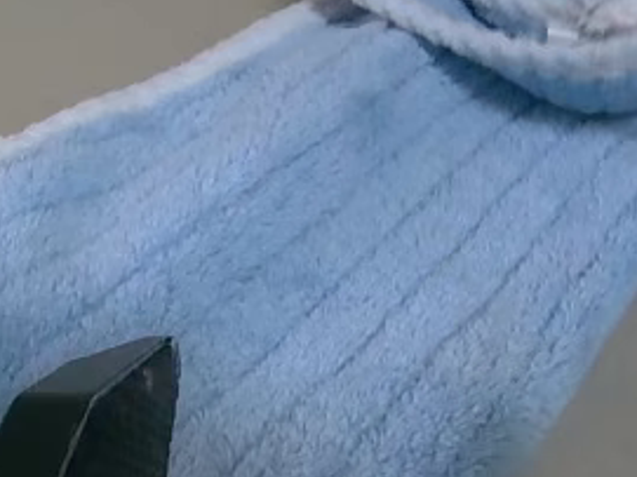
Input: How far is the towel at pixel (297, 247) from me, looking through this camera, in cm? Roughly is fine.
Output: About 17 cm.
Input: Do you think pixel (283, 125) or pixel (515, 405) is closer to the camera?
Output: Pixel (515, 405).
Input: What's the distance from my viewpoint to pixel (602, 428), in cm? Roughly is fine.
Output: About 16 cm.
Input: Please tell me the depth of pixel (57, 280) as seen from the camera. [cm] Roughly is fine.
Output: About 15 cm.
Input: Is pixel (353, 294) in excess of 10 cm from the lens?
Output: Yep.
